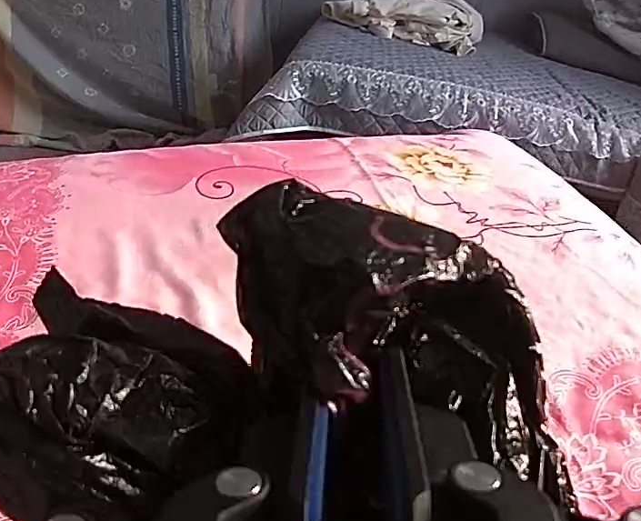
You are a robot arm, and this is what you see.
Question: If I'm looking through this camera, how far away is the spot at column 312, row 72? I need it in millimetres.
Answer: 1291 mm

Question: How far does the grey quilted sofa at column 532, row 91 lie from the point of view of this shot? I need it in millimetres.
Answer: 1363 mm

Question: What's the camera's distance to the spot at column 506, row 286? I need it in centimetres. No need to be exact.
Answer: 11 cm

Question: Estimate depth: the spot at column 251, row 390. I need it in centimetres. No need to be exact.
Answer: 12 cm

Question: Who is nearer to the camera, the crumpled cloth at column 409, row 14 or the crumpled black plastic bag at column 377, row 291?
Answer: The crumpled black plastic bag

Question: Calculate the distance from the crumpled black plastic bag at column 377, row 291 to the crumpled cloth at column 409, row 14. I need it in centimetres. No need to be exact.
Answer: 170 cm

